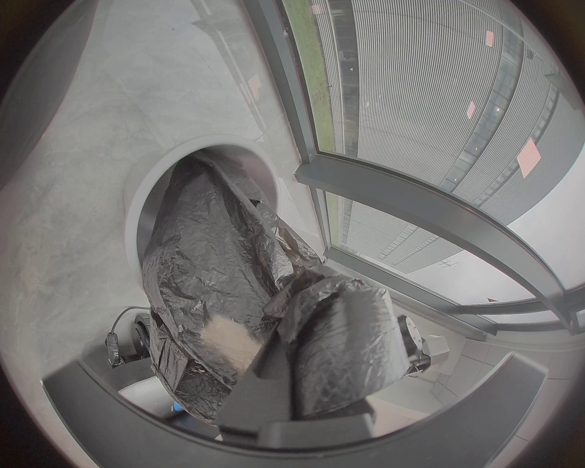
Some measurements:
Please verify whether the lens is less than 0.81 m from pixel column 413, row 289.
No
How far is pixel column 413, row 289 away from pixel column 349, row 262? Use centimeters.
Around 81.8 cm
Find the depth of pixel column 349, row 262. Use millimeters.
Around 1806 mm
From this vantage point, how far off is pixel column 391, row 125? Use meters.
Around 0.396 m
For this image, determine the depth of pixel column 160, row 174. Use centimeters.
Around 9.5 cm
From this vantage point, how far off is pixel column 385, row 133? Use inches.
Around 17.2 in
